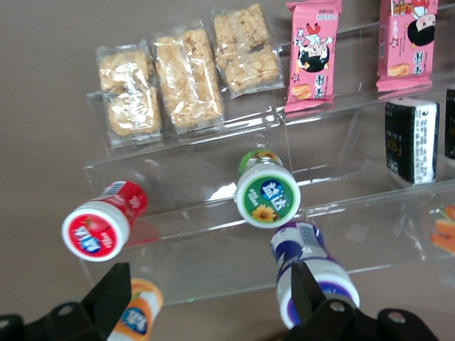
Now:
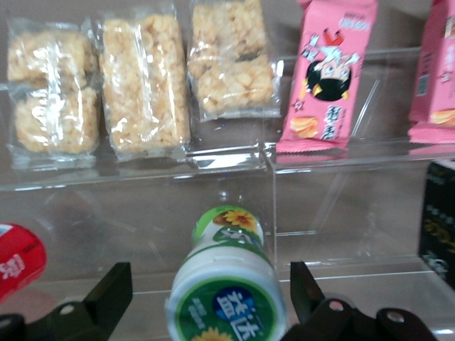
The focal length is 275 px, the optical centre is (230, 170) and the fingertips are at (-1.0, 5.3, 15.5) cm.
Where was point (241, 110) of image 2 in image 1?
[257, 86]
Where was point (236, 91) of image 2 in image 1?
[253, 74]
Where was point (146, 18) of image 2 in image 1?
[185, 33]
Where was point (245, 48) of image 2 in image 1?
[254, 42]
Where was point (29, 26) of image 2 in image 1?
[108, 51]
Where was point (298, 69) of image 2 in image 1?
[293, 53]
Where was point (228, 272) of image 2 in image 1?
[266, 173]
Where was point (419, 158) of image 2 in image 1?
[381, 101]
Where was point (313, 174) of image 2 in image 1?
[312, 122]
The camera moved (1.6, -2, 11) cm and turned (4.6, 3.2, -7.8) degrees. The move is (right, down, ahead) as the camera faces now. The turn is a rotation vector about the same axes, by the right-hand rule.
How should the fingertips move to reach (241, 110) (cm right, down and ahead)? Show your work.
Match in image 1: (257, 86)
Lens distortion: small
Without the rotation = (257, 86) rotated by (-4.6, -3.2, 7.8) degrees = (251, 113)
Parallax in x = 251 - 241 = 10 px
Pixels from centre = 251 - 230 = 21 px
Depth = (focal length * move right - pixels from centre * move ahead) / parallax = (275 * 1.6 - 21 * 11) / 10 = (440 - 231) / 10 = 209 / 10 = 20.9 cm
Right of the camera = (x - centre x) * depth / focal length = (241 - 230) * 20.9 / 275 = 0.8 cm
Down from the camera = (y - centre y) * depth / focal length = (110 - 170) * 20.9 / 275 = -4.6 cm
Offset = (right, down, depth) - fingertips = (0.8, -4.6, 20.9) - (-1.0, 5.3, 15.5) = (1.8, -9.9, 5.4) cm
Between the fingers? no
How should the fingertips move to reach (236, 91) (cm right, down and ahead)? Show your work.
Match in image 1: (253, 74)
Lens distortion: small, but there's too little parallax to triangulate reliably
Depth ~ 20.9 cm
Right of the camera = (x - centre x) * depth / focal length = (236 - 230) * 20.9 / 275 = 0.5 cm
Down from the camera = (y - centre y) * depth / focal length = (91 - 170) * 20.9 / 275 = -6.0 cm
Offset = (right, down, depth) - fingertips = (0.5, -6.0, 20.9) - (-1.0, 5.3, 15.5) = (1.5, -11.3, 5.4) cm
Between the fingers? no
